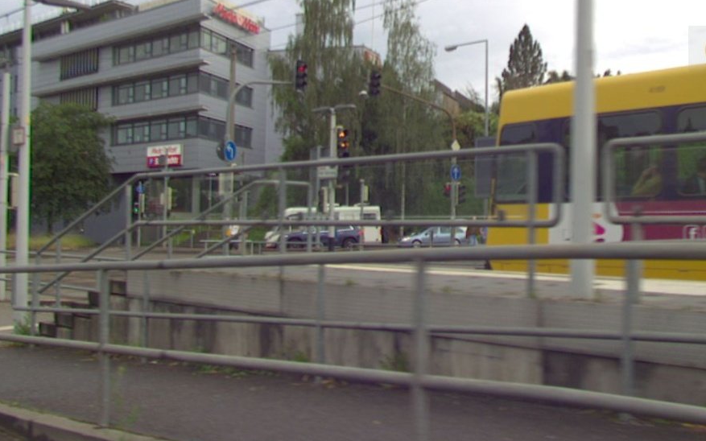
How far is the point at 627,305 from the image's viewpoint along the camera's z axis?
4.10 metres

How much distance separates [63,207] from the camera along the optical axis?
5956cm

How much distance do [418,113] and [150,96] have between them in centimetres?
2537

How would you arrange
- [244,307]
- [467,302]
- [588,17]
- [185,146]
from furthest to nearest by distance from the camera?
1. [185,146]
2. [244,307]
3. [467,302]
4. [588,17]

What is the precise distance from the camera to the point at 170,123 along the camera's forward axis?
68.5 meters

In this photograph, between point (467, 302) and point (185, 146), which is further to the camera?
point (185, 146)

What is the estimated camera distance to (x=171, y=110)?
222ft

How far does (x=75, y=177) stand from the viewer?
196 feet

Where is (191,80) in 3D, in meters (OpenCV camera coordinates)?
(-12.87, -11.00, 66.11)

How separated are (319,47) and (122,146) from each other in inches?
977

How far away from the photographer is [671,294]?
16.2 feet

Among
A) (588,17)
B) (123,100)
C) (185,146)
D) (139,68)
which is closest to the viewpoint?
(588,17)

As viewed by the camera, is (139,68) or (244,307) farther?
(139,68)

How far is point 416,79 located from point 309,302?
50.3m

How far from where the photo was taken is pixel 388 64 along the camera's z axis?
2225 inches

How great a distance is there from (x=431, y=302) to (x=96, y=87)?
245ft

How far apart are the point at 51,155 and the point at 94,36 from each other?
22313 mm

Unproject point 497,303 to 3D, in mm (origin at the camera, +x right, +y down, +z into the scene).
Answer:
(876, 485, 4762)

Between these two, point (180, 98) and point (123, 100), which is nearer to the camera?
point (180, 98)

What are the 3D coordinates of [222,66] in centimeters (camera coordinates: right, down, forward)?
(-1079, -1257, 6833)

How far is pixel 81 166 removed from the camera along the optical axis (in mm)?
59745

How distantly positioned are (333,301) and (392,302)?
0.57 m

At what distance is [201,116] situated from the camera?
6553 centimetres
